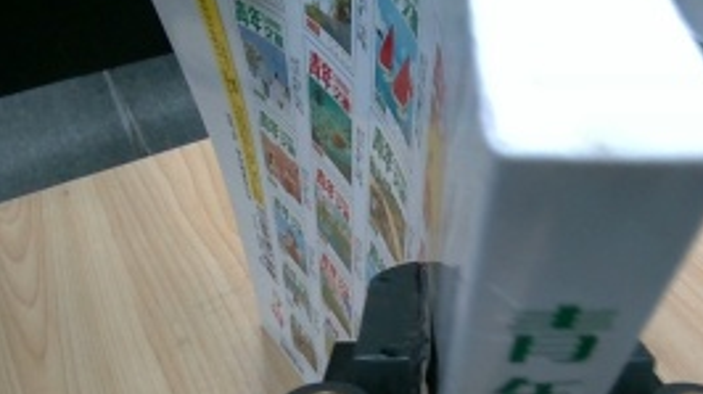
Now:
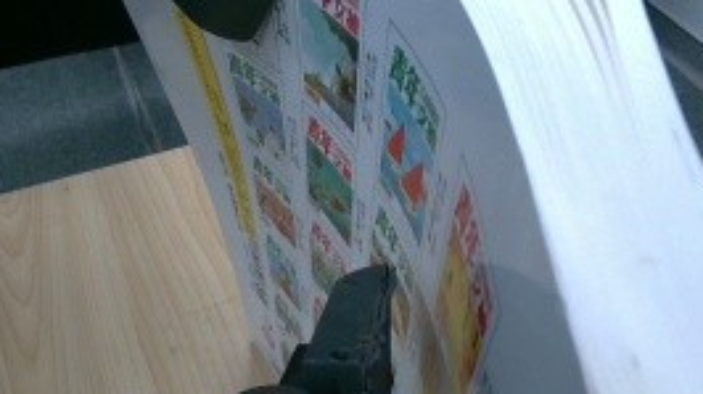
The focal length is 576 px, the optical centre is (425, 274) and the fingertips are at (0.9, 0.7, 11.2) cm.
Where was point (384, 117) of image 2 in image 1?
[375, 26]
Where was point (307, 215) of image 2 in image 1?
[311, 163]
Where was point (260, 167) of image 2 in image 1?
[266, 123]
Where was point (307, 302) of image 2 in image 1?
[314, 263]
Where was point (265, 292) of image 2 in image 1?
[274, 263]
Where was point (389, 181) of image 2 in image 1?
[383, 94]
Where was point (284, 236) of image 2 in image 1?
[290, 194]
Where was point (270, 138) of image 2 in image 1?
[275, 87]
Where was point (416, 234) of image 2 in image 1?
[406, 137]
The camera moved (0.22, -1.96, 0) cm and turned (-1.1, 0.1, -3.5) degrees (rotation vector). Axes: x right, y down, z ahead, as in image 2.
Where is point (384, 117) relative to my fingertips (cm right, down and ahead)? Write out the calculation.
Match in image 1: (375, 26)
Lens distortion: small
Corrected for the turn = (375, 26) rotated by (1.1, -0.1, 3.5) degrees = (389, 10)
Shift in y = 10 - 117 = -107 px
Pixels from centre = 10 - 274 = -264 px
Depth = (focal length * move down - pixels from centre * move ahead) / shift = (576 * (-1.96) - (-264) * 0) / (-107) = (-1128.96 - 0) / (-107) = -1128.96 / (-107) = 10.6 cm
Right of the camera = (x - centre x) * depth / focal length = (384 - 425) * 10.6 / 576 = -0.8 cm
Down from the camera = (y - centre y) * depth / focal length = (117 - 274) * 10.6 / 576 = -2.9 cm
Offset = (right, down, depth) - fingertips = (-0.8, -2.9, 10.6) - (0.9, 0.7, 11.2) = (-1.7, -3.6, -0.6) cm
Between the fingers? no
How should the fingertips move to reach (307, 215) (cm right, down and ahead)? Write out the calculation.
Match in image 1: (311, 163)
Lens distortion: small
Corrected for the turn = (311, 163) rotated by (1.1, -0.1, 3.5) degrees = (317, 145)
Shift in y = 145 - 215 = -70 px
Pixels from centre = 145 - 274 = -129 px
Depth = (focal length * move down - pixels from centre * move ahead) / shift = (576 * (-1.96) - (-129) * 0) / (-70) = (-1128.96 - 0) / (-70) = -1128.96 / (-70) = 16.1 cm
Right of the camera = (x - centre x) * depth / focal length = (307 - 425) * 16.1 / 576 = -3.3 cm
Down from the camera = (y - centre y) * depth / focal length = (215 - 274) * 16.1 / 576 = -1.6 cm
Offset = (right, down, depth) - fingertips = (-3.3, -1.6, 16.1) - (0.9, 0.7, 11.2) = (-4.2, -2.3, 4.9) cm
Between the fingers? no
